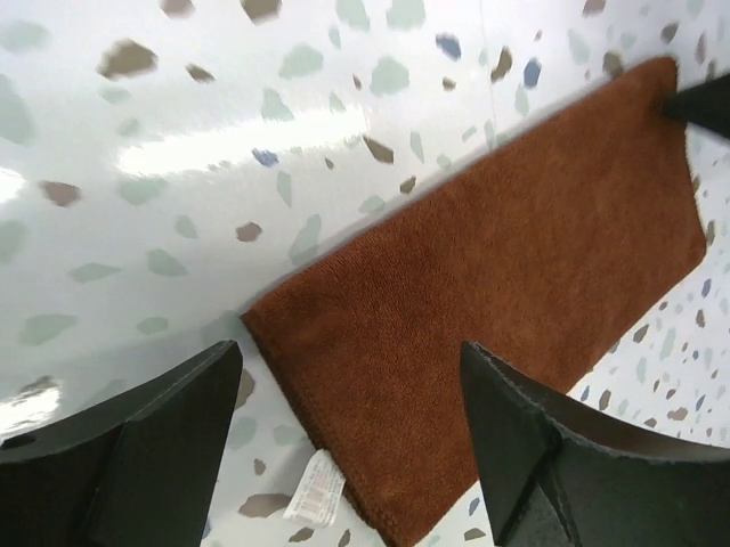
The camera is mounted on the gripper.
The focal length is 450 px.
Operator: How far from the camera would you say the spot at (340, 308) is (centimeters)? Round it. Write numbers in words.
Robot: nineteen centimetres
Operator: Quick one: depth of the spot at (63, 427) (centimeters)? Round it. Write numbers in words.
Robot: eight centimetres
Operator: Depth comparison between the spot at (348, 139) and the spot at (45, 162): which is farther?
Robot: the spot at (348, 139)
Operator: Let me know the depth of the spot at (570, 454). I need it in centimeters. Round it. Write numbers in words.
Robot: seven centimetres
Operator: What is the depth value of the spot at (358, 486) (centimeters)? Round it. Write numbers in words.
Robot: twenty-one centimetres
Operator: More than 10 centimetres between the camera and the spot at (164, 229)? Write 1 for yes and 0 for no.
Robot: 1
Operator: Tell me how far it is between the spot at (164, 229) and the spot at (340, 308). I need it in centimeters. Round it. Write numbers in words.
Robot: eight centimetres
